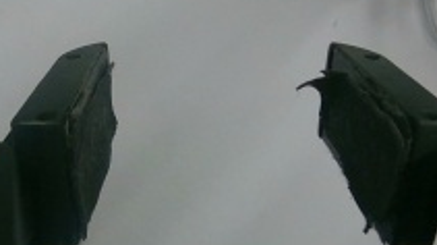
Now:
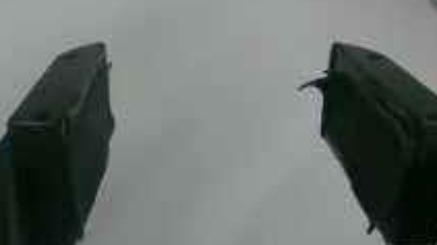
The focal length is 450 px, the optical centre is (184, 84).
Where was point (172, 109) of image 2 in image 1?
[168, 173]
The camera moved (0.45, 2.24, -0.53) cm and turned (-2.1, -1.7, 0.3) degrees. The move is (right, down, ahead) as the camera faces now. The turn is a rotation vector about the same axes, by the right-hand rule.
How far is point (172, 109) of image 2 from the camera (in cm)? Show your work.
Same point in image 1: (168, 173)
Lens distortion: small
Corrected for the turn = (168, 173) rotated by (2.1, 1.7, -0.3) degrees = (182, 156)
Disparity in y = 156 - 109 = 47 px
Pixels from centre = 156 - 84 = 72 px
Depth = (focal length · move down - pixels from centre · move ahead) / disparity = (450 · 2.24 - 72 · (-0.53)) / 47 = (1008 - (-38.16)) / 47 = 1046.16 / 47 = 22.3 cm
